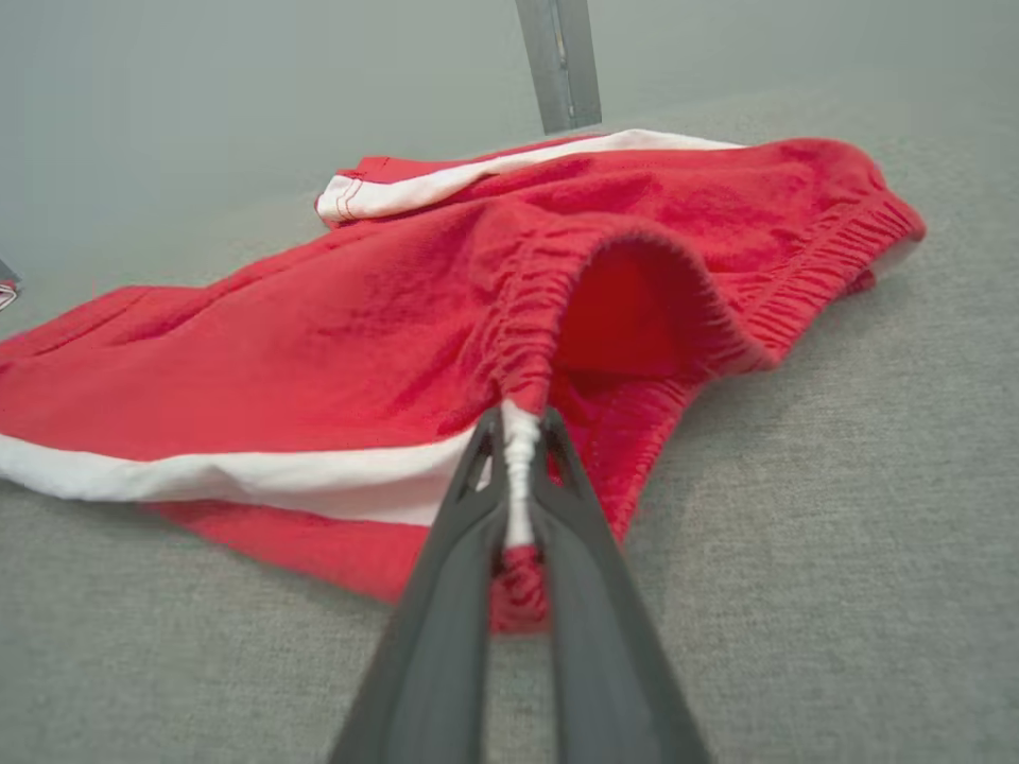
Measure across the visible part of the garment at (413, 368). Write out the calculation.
Actual span: about 34.0 cm
Edges: (11, 478), (922, 231)
Span in the image = sqrt((922 - 11)^2 + (478 - 231)^2) = 944 px
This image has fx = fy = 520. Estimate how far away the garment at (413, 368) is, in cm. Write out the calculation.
Distance = focal length * actual span / span in the image = 520 * 34.0 / 944 = 18.7 cm
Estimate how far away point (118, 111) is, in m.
0.683
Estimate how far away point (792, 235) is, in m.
0.176
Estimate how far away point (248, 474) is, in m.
0.151
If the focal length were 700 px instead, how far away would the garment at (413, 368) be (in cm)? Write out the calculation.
Distance = focal length * actual span / span in the image = 700 * 34.0 / 944 = 25.2 cm
